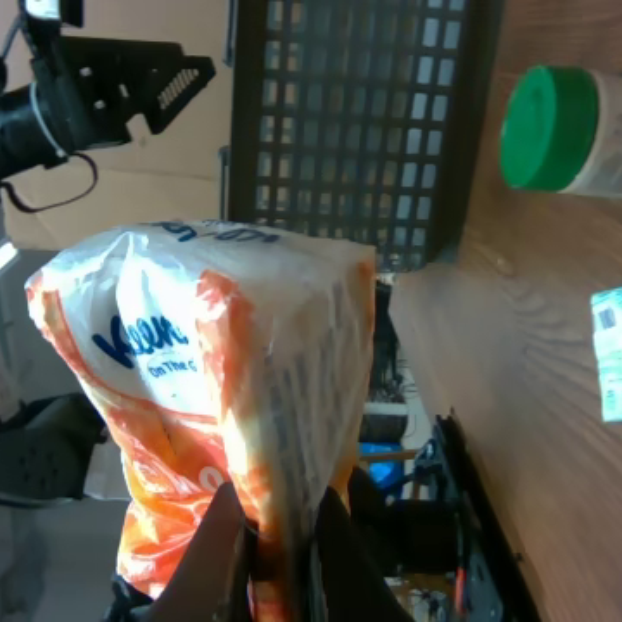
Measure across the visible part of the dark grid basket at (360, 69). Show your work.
Real size ~ 26.5 cm
Edges: (234, 126), (477, 137)
Apparent size = sqrt((477 - 234)**2 + (137 - 126)**2) = 243 px
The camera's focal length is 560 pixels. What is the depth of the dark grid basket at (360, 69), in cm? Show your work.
Depth = focal length * real size / apparent size = 560 * 26.5 / 243 = 61.1 cm
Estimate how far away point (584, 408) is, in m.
0.380
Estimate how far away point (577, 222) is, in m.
0.405
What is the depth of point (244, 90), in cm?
57.0
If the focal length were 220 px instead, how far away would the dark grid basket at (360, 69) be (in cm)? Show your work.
Depth = focal length * real size / apparent size = 220 * 26.5 / 243 = 24.0 cm
